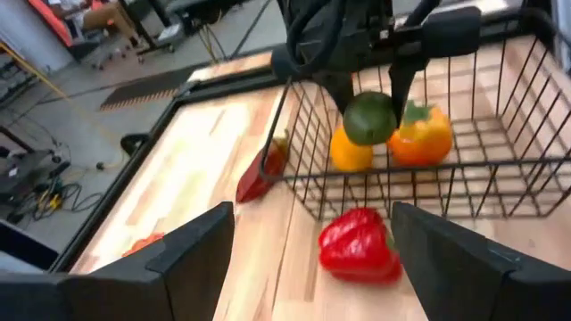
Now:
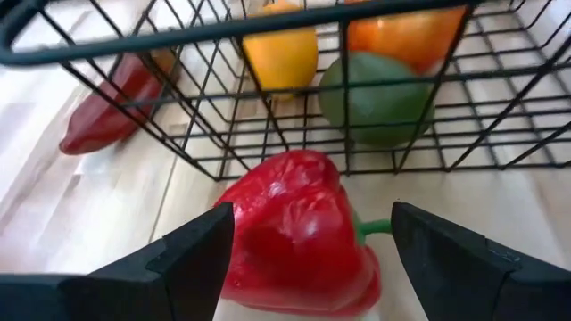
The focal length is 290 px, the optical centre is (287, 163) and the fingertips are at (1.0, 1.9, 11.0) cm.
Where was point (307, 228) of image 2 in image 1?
[366, 240]
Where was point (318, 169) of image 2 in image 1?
[371, 216]
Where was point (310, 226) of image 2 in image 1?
[367, 239]
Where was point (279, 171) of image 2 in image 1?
[353, 217]
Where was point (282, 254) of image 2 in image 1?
[353, 253]
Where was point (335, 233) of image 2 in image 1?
[379, 242]
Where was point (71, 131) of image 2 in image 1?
[240, 192]
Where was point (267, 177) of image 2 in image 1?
[347, 220]
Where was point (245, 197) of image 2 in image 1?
[336, 229]
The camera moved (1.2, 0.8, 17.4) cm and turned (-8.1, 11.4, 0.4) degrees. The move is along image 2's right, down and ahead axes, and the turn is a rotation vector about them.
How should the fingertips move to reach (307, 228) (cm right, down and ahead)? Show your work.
Same point in image 1: (366, 240)
Lens distortion: small
Without the rotation = (366, 240) rotated by (8.1, -11.4, -0.4) degrees = (305, 195)
Parallax in y = 195 - 228 = -33 px
Pixels from centre = 195 - 163 = 32 px
Depth = (focal length · move down - pixels from centre · move ahead) / parallax = (290 · 0.8 - 32 · 17.4) / (-33) = (232 - 556.8) / (-33) = -324.8 / (-33) = 9.8 cm
Right of the camera = (x - centre x) · depth / focal length = (307 - 287) · 9.8 / 290 = 0.7 cm
Down from the camera = (y - centre y) · depth / focal length = (228 - 163) · 9.8 / 290 = 2.2 cm
From the fingertips = (right, down, depth) - fingertips = (0.7, 2.2, 9.8) - (1.0, 1.9, 11.0) = (-0.3, 0.3, -1.2) cm
Between the fingers? yes
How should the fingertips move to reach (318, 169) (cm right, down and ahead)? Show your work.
Same point in image 1: (371, 216)
Lens distortion: small
Without the rotation = (371, 216) rotated by (8.1, -11.4, -0.4) degrees = (310, 173)
Parallax in x = 310 - 318 = -8 px, too small to triangulate
Depth by eye ≈ 11.6 cm
Right of the camera = (x - centre x) · depth / focal length = (318 - 287) · 11.6 / 290 = 1.2 cm
Down from the camera = (y - centre y) · depth / focal length = (169 - 163) · 11.6 / 290 = 0.2 cm
From the fingertips = (right, down, depth) - fingertips = (1.2, 0.2, 11.6) - (1.0, 1.9, 11.0) = (0.2, -1.7, 0.6) cm
Between the fingers? maybe
